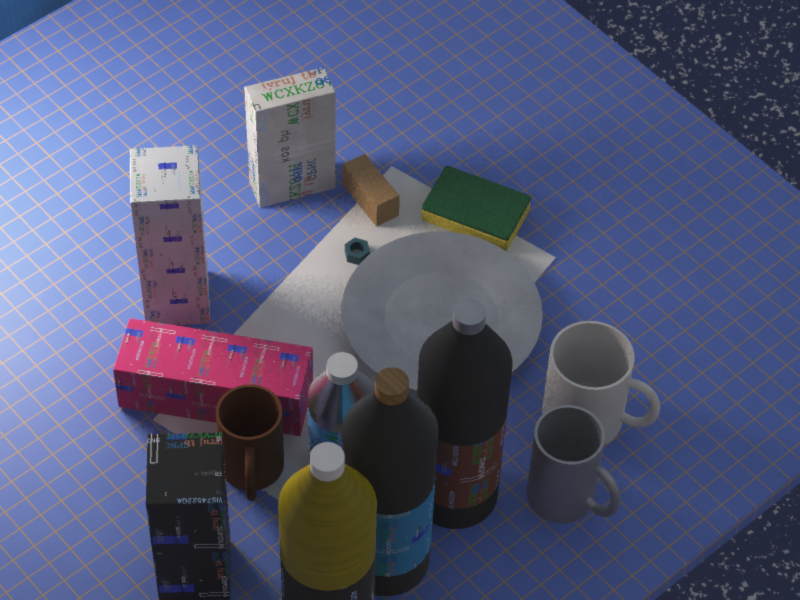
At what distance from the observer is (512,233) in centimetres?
236.9

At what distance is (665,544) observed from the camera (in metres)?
2.158

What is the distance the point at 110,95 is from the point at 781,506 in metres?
1.308

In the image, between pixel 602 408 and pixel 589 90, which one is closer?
pixel 602 408

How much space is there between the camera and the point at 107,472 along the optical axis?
2194mm

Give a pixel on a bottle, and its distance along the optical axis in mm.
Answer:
(396,475), 1937 mm

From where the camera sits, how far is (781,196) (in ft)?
7.988

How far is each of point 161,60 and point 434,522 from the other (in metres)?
0.707

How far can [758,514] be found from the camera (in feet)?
7.241

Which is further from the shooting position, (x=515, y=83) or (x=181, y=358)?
(x=515, y=83)

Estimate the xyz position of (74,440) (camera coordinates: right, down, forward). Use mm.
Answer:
(-337, 145, 2216)

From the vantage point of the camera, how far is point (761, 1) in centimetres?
389.5

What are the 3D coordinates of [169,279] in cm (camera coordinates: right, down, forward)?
(-24.1, -2.1, 224.1)

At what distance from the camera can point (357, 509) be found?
1.879 metres

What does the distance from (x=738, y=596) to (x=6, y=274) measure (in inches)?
52.05

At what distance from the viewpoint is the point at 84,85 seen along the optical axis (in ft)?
8.240

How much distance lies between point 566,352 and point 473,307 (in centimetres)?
29.7

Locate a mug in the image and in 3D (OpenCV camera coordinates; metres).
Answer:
(596, 366), at (0.206, 0.070, 2.243)

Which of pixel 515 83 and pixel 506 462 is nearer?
pixel 506 462
